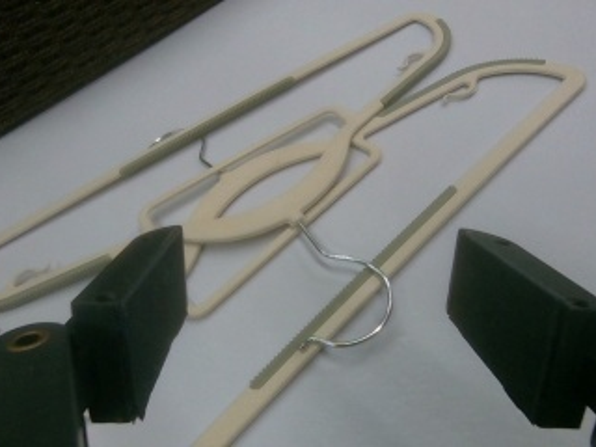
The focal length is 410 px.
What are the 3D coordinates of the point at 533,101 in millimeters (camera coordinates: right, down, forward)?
(152, -79, 266)

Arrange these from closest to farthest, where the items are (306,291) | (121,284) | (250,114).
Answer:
(121,284)
(306,291)
(250,114)

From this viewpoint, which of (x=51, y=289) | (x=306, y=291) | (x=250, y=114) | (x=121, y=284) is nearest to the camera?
(x=121, y=284)

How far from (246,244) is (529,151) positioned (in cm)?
17.3

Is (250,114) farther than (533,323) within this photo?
Yes

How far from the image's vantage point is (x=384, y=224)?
227 millimetres

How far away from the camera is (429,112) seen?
0.907 feet

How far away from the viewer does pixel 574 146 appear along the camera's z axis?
23.8cm

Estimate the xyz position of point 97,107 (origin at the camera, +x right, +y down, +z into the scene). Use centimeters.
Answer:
(-18.0, -10.5, 35.5)

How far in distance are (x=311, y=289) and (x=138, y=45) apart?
1.091ft

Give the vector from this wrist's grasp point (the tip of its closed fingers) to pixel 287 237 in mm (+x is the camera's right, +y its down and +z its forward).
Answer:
(-10, 1, 118)

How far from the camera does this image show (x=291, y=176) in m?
0.26

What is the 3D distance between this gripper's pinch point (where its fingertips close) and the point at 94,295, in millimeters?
60

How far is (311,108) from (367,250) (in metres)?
0.13

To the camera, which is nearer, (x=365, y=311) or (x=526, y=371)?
(x=526, y=371)

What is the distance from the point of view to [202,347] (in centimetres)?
19.9

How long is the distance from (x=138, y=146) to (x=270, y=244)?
0.15 metres

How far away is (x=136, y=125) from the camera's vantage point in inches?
12.90

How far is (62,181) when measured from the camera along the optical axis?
11.76 inches

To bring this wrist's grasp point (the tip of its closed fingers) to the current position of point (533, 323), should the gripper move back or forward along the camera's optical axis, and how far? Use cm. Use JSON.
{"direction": "back", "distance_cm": 3.8}

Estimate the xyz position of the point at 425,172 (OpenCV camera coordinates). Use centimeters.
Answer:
(7.6, -3.1, 24.5)

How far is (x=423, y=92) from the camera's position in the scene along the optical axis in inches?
11.26

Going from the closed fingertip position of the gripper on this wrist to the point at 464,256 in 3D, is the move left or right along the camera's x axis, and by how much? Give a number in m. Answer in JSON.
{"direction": "right", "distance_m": 0.035}

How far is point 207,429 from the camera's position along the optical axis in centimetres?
17.4

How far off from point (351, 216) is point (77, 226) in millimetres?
182

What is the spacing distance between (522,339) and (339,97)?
9.97 inches

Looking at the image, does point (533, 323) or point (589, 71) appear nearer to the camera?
point (533, 323)
